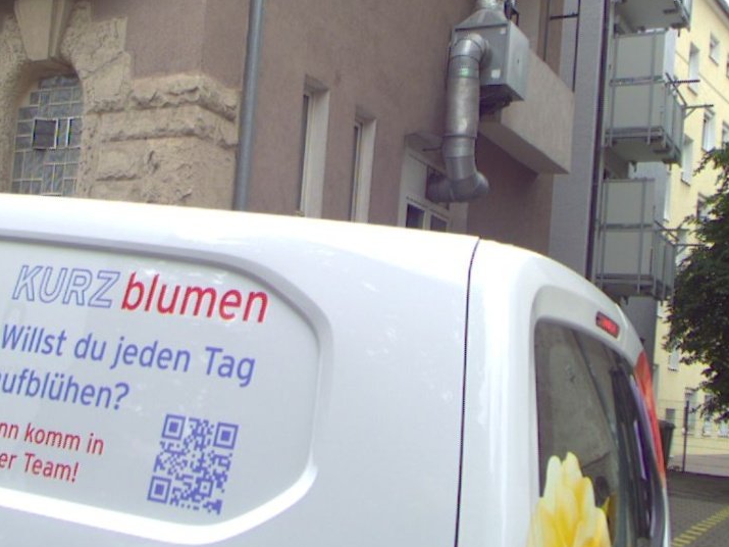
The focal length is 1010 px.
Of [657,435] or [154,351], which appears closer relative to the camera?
[154,351]

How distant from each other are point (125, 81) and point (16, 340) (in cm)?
630

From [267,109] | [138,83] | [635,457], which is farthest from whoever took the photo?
[267,109]

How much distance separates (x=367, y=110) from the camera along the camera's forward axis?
10.1 meters

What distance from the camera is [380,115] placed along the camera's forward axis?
33.9 feet

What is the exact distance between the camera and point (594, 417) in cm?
197

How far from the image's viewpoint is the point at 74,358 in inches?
72.0

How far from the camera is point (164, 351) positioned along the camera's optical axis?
1828 millimetres

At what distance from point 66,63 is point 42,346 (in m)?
7.09

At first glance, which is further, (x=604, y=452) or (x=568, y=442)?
(x=604, y=452)

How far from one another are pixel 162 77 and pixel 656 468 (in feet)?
20.7

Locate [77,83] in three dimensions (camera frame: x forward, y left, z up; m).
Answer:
(8.53, 2.48, 1.57)

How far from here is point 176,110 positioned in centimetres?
766

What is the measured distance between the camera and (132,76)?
7928mm

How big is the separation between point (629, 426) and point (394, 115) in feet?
28.4

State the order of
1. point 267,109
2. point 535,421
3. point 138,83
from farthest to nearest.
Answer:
point 267,109 > point 138,83 > point 535,421

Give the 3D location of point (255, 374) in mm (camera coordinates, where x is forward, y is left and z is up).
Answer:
(1774, 198, -172)

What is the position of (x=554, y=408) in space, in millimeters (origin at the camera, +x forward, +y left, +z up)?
(1719, -311, -219)

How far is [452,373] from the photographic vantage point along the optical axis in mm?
1382

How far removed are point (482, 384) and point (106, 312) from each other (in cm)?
86

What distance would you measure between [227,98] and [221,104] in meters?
0.14

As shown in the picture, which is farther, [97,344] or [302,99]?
[302,99]

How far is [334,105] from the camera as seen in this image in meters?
9.46
